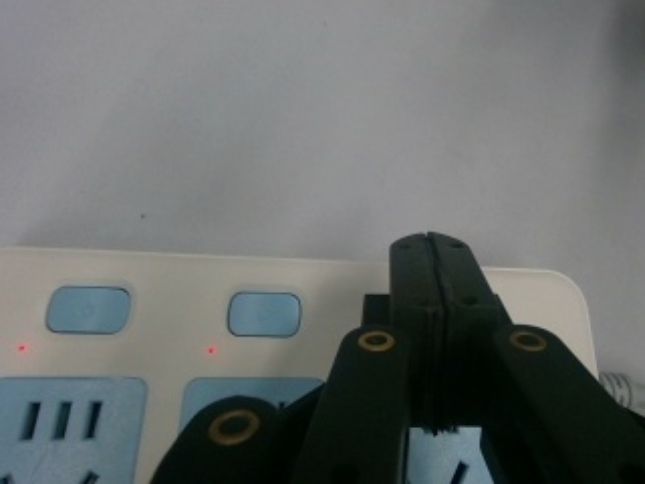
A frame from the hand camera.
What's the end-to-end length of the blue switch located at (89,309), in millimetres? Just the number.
18

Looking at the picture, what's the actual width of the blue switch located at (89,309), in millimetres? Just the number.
12

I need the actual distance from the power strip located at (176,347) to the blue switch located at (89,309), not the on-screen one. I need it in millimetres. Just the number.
24

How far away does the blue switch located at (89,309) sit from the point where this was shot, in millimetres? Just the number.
107

